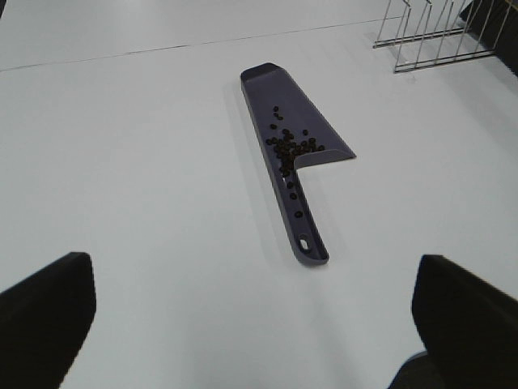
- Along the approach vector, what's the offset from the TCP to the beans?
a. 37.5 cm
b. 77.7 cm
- a
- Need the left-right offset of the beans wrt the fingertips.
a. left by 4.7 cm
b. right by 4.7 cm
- b
